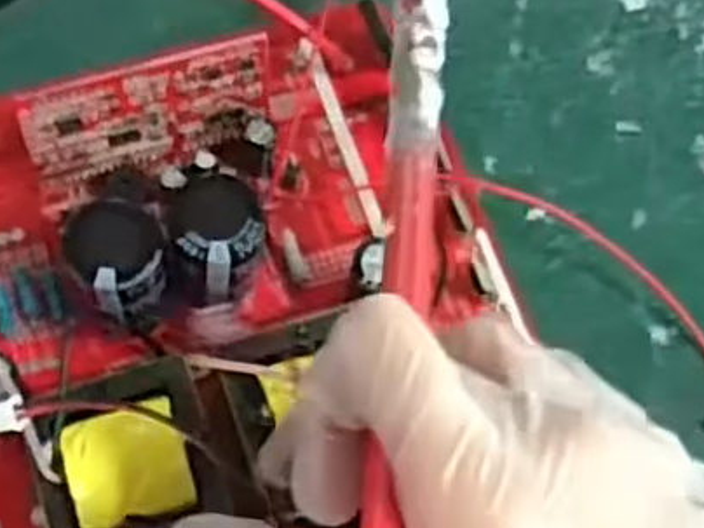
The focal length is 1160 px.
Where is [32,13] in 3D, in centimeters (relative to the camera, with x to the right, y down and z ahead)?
(-9.6, -7.5, 33.9)

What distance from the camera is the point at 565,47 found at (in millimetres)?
364

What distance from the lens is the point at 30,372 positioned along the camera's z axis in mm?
308

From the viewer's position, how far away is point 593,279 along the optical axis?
1.115ft

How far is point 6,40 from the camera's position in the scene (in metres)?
0.34

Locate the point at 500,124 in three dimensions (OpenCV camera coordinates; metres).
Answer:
(0.045, -0.042, 0.353)

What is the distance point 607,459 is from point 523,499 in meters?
0.02

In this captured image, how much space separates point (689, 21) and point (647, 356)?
11.2cm

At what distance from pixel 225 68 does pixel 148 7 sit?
0.06m

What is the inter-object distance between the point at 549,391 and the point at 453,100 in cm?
16.2

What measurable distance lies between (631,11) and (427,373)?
214 millimetres

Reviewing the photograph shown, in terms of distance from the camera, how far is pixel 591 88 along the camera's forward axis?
0.36 m

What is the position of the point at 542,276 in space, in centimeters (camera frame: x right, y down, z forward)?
(5.4, 0.3, 33.6)

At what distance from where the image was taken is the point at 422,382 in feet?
0.64

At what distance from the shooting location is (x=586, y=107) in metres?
0.36

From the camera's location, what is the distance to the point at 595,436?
0.20m

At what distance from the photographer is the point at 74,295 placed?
1.046 feet
